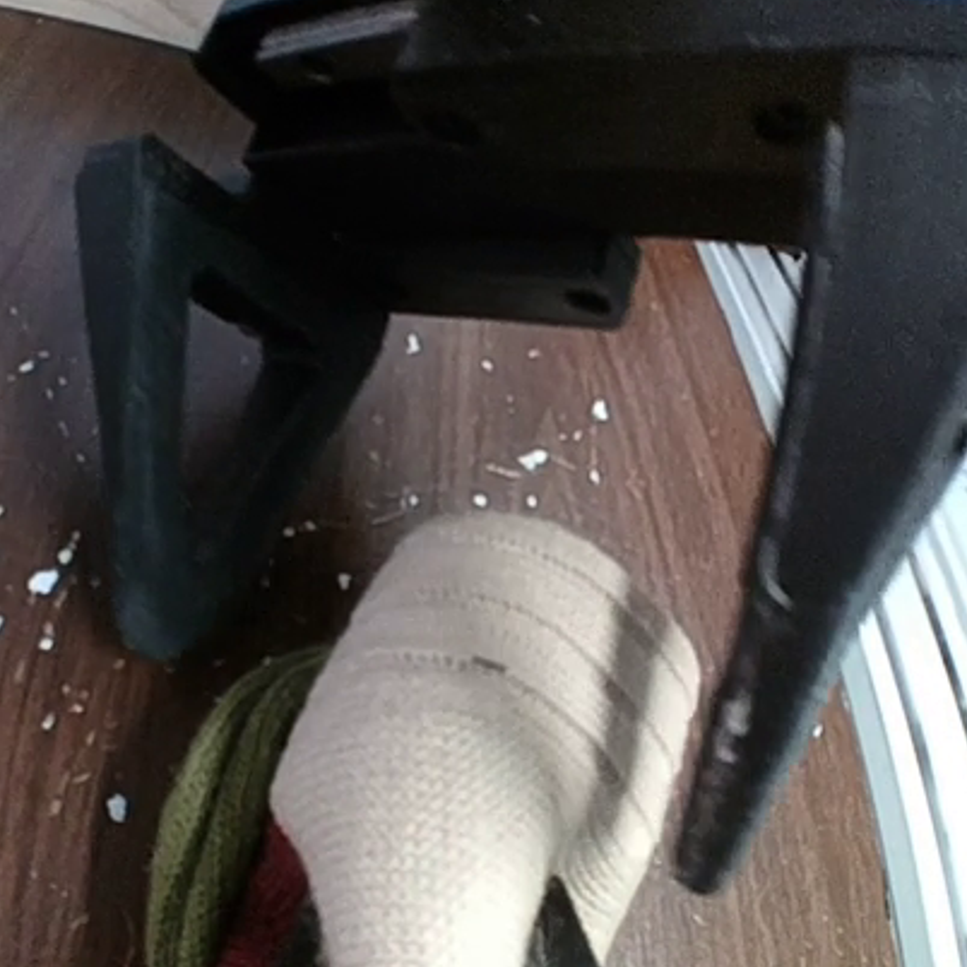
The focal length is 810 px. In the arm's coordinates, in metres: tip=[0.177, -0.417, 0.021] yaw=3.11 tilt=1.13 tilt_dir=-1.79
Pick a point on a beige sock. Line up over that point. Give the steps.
Beige sock: pixel (491, 730)
Spot straight below the gripper: (433, 912)
Offset right in the picture ≈ -0.004 m
Offset up in the picture ≈ 0.016 m
Picture right, in the arm's axes = (cos(yaw), sin(yaw)) = (cos(3.11), sin(3.11)) = (-1.000, 0.032)
Picture up, in the arm's axes = (-sin(yaw), cos(yaw)) = (-0.032, -1.000)
Move = offset right × picture right + offset up × picture up = -0.004 × (-1.000, 0.032) + 0.016 × (-0.032, -1.000) = (0.003, -0.016) m
Target = tip + move = (0.177, -0.417) + (0.003, -0.016) = (0.180, -0.433) m
Distance to move = √(0.003² + (-0.016)²) = 0.016 m
Lined up before moving (within 0.02 m)? 0.016 < 0.02, so yes
